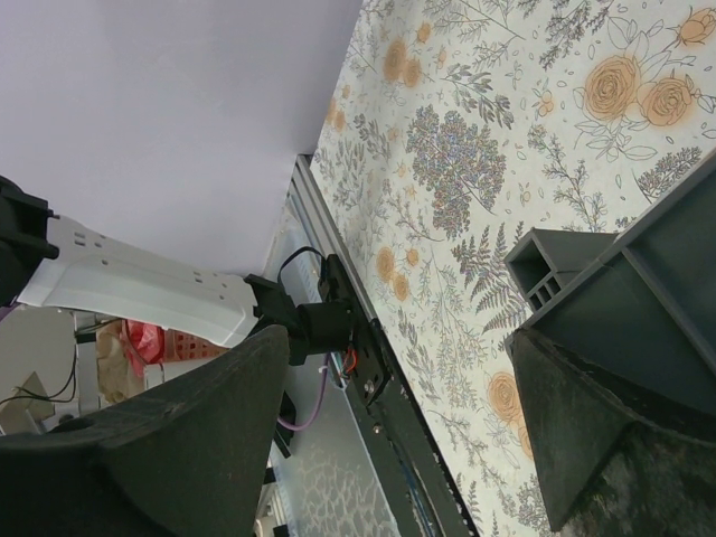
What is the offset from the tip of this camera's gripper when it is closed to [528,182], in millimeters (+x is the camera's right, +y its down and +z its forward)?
(115, -84, 206)

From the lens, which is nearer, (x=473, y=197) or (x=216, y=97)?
(x=473, y=197)

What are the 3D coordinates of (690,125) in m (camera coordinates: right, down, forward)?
(0.183, -0.079, 0.249)

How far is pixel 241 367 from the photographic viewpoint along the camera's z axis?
10.9 cm

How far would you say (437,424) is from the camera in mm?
462

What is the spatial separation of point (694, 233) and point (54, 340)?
96.1 centimetres

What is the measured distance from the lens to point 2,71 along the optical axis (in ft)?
1.87

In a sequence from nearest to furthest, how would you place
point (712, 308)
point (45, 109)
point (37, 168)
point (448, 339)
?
point (712, 308) → point (448, 339) → point (45, 109) → point (37, 168)

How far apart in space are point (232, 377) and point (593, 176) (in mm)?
282

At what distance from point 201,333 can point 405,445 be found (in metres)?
0.24

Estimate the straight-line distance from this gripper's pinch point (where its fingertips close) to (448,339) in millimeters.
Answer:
309

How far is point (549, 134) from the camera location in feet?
1.10

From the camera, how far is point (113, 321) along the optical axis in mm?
904

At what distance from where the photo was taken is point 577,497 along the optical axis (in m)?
0.09

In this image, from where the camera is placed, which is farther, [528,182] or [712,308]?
[528,182]

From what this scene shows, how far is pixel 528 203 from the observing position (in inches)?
13.95

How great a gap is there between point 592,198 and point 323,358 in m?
0.47

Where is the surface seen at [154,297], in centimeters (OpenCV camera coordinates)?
(-18.1, 2.6, 45.3)

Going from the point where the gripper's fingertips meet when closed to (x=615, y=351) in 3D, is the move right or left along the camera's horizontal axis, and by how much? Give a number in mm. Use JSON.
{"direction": "right", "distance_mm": 52}

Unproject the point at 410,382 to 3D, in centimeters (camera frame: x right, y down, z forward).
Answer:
(5.5, 11.9, 50.4)

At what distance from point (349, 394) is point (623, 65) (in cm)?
47.9

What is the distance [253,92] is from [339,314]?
0.34 metres

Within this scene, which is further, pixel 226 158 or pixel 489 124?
pixel 226 158

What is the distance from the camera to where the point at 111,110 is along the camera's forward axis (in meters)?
0.64

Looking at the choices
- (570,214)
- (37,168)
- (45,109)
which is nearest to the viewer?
(570,214)

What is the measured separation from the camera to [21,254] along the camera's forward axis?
1.198 ft

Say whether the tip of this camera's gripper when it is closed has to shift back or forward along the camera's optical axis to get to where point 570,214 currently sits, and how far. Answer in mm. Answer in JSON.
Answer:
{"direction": "forward", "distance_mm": 173}
